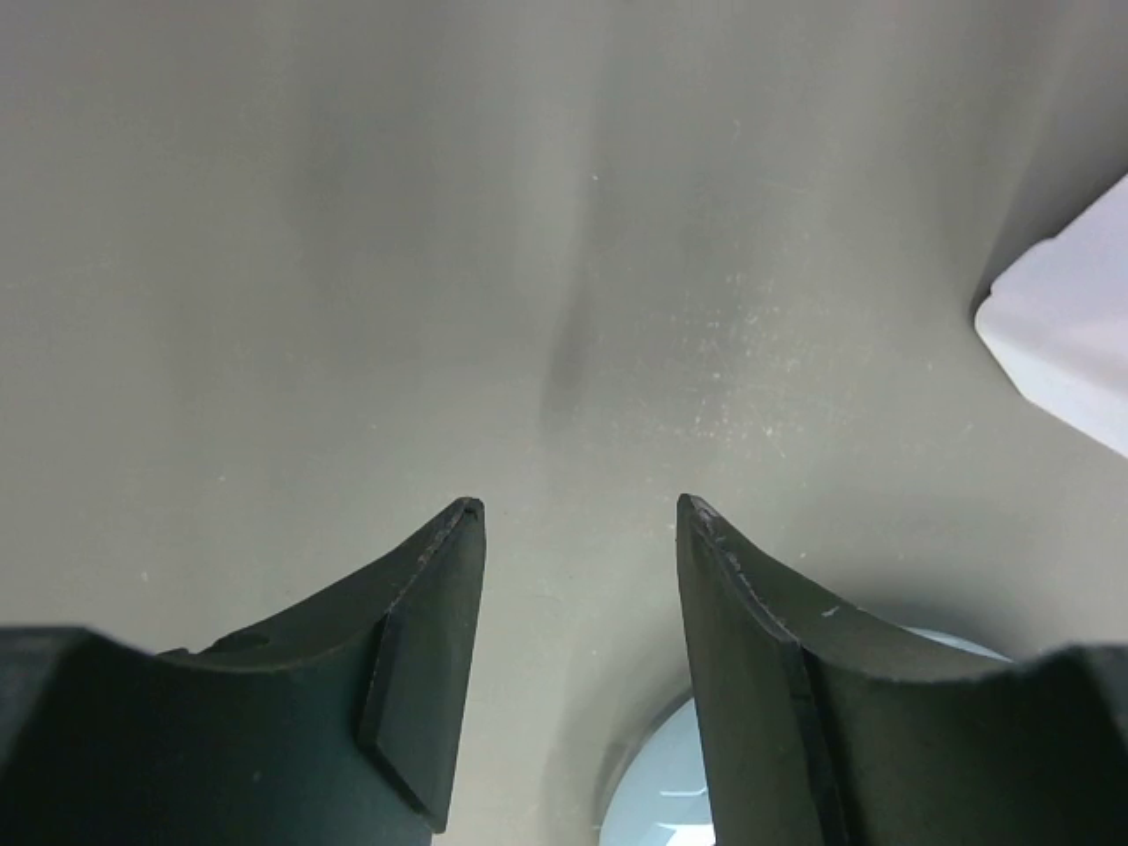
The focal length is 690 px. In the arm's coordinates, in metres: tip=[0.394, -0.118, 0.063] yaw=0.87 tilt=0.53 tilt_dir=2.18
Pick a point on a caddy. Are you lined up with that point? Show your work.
Caddy: pixel (1072, 335)
Going straight down, the gripper lands at: (555, 436)
Gap right in the image ≈ 0.116 m
Gap up in the image ≈ 0.033 m
Image right, in the arm's axes = (cos(yaw), sin(yaw)) = (cos(0.87), sin(0.87)) = (0.645, 0.764)
Image up, in the arm's axes = (-sin(yaw), cos(yaw)) = (-0.764, 0.645)
Move = gap right × image right + gap up × image up = 0.116 × (0.645, 0.764) + 0.033 × (-0.764, 0.645) = (0.050, 0.110) m
New position = tip + move = (0.394, -0.118) + (0.050, 0.110) = (0.444, -0.008) m
Length of the move = √(0.050² + 0.110²) = 0.121 m
Lined up (within 0.02 m)? 0.121 ≥ 0.02, so no
